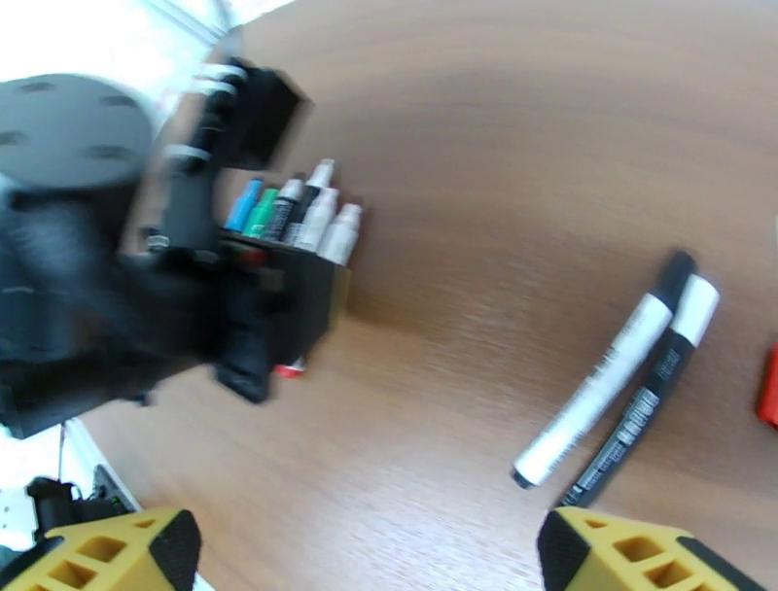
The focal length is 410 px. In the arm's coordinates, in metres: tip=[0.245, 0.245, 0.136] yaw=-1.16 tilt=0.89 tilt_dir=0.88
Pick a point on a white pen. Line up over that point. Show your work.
White pen: at (593, 389)
Going straight down, the gripper lands at: (503, 480)
Gap right in the picture ≈ 0.050 m
Gap up in the picture ≈ 0.040 m
Picture right, in the arm's axes = (cos(yaw), sin(yaw)) = (cos(-1.16), sin(-1.16)) = (0.399, -0.917)
Picture up, in the arm's axes = (-sin(yaw), cos(yaw)) = (0.917, 0.399)
Move = gap right × picture right + gap up × picture up = 0.050 × (0.399, -0.917) + 0.040 × (0.917, 0.399) = (0.057, -0.030) m
New position = tip + move = (0.245, 0.245) + (0.057, -0.030) = (0.302, 0.215) m
Length of the move = √(0.057² + (-0.030)²) = 0.064 m
Already lined up (within 0.02 m)? 0.064 ≥ 0.02, so no
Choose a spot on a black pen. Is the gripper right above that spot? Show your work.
Black pen: at (632, 418)
Going straight down, the gripper lands at: (503, 480)
Gap right in the picture ≈ 0.069 m
Gap up in the picture ≈ 0.025 m
Picture right, in the arm's axes = (cos(yaw), sin(yaw)) = (cos(-1.16), sin(-1.16)) = (0.399, -0.917)
Picture up, in the arm's axes = (-sin(yaw), cos(yaw)) = (0.917, 0.399)
Move = gap right × picture right + gap up × picture up = 0.069 × (0.399, -0.917) + 0.025 × (0.917, 0.399) = (0.050, -0.053) m
New position = tip + move = (0.245, 0.245) + (0.050, -0.053) = (0.295, 0.192) m
Length of the move = √(0.050² + (-0.053)²) = 0.073 m
Lined up (within 0.02 m)? 0.073 ≥ 0.02, so no
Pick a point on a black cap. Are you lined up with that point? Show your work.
Black cap: at (674, 272)
Going straight down, the gripper lands at: (503, 480)
Gap right in the picture ≈ 0.103 m
Gap up in the picture ≈ 0.091 m
Picture right, in the arm's axes = (cos(yaw), sin(yaw)) = (cos(-1.16), sin(-1.16)) = (0.399, -0.917)
Picture up, in the arm's axes = (-sin(yaw), cos(yaw)) = (0.917, 0.399)
Move = gap right × picture right + gap up × picture up = 0.103 × (0.399, -0.917) + 0.091 × (0.917, 0.399) = (0.125, -0.058) m
New position = tip + move = (0.245, 0.245) + (0.125, -0.058) = (0.370, 0.187) m
Length of the move = √(0.125² + (-0.058)²) = 0.138 m
Lined up (within 0.02 m)? 0.138 ≥ 0.02, so no
